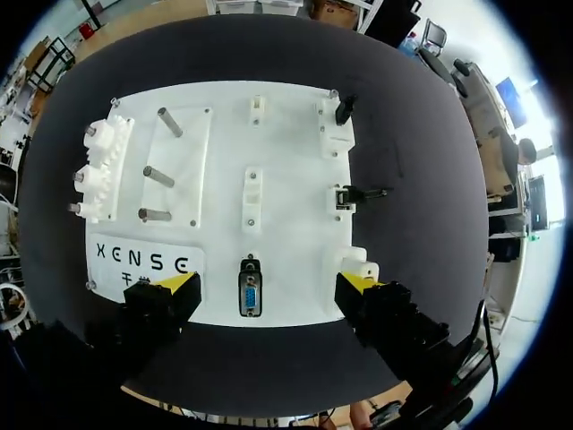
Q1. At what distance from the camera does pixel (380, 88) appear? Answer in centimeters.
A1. I'd say 21.0 cm.

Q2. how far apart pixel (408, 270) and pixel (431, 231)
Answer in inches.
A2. That's roughly 2.6 in.

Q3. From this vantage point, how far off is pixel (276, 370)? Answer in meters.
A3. It's 0.157 m away.

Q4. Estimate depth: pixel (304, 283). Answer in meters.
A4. Its depth is about 0.163 m.

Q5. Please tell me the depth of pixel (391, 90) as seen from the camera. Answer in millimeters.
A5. Estimated at 214 mm.

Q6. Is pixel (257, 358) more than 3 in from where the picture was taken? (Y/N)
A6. Y

